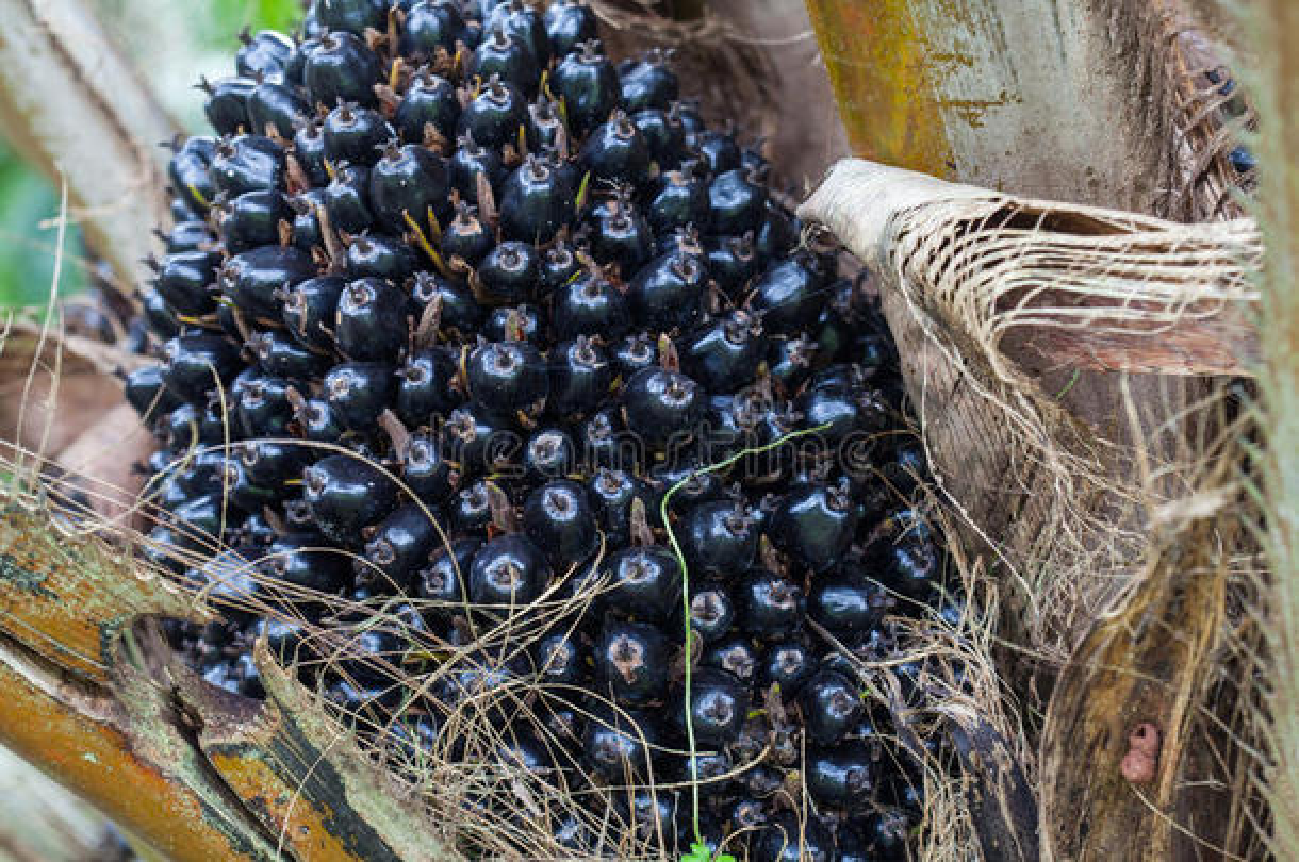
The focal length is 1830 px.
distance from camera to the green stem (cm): 65.0
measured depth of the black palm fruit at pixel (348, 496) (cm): 66.3
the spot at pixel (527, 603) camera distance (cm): 64.7
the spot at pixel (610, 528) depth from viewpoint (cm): 66.4
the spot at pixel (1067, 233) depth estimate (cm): 58.7
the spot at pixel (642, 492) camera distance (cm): 66.3
